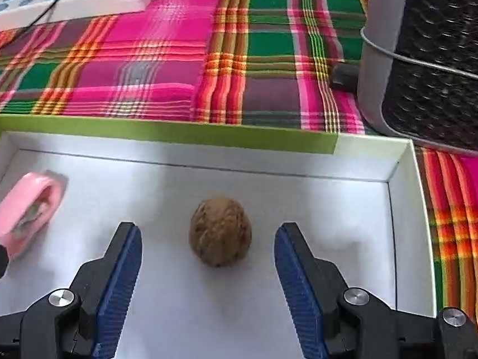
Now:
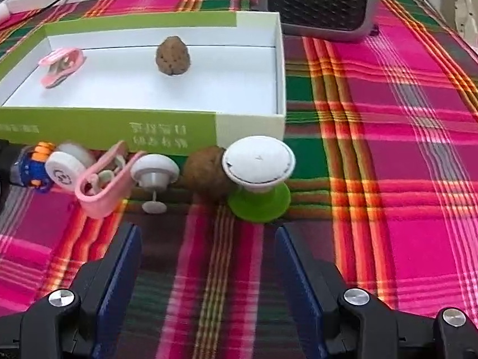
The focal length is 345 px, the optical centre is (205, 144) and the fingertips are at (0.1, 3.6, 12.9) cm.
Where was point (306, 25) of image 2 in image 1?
[432, 139]
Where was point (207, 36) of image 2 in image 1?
[279, 164]
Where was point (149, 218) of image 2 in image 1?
out of view
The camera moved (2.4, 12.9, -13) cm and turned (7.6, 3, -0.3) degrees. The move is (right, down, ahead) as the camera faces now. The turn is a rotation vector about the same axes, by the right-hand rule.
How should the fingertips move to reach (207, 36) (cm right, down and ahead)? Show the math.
Match in image 1: (279, 164)
Lens distortion: small
Corrected for the turn = (279, 164) rotated by (-7.6, -3, 0.3) degrees = (261, 210)
Disparity in y = 210 - 36 = 174 px
Pixels from centre = 210 - 144 = 66 px
Depth = (focal length * move down - pixels from centre * move ahead) / disparity = (345 * 12.9 - 66 * (-13)) / 174 = (4450.5 - (-858)) / 174 = 5308.5 / 174 = 30.5 cm
Right of the camera ~ 0.2 cm
Down from the camera ~ -9.9 cm
Offset = (right, down, depth) - fingertips = (0.2, -9.9, 30.5) - (0.1, 3.6, 12.9) = (0.1, -13.5, 17.6) cm
If I closed now, would that point be between the fingertips? no
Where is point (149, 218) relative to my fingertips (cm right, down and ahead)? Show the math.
Match in image 1: out of view, so can't triangulate
Depth by eye ~ 17.6 cm
Right of the camera = (x - centre x) * depth / focal length = (149 - 205) * 17.6 / 345 = -2.9 cm
Down from the camera = (y - centre y) * depth / focal length = (218 - 144) * 17.6 / 345 = 3.8 cm
Offset = (right, down, depth) - fingertips = (-2.9, 3.8, 17.6) - (0.1, 3.6, 12.9) = (-3.0, 0.2, 4.7) cm
If I closed now, would that point be between the fingertips? no
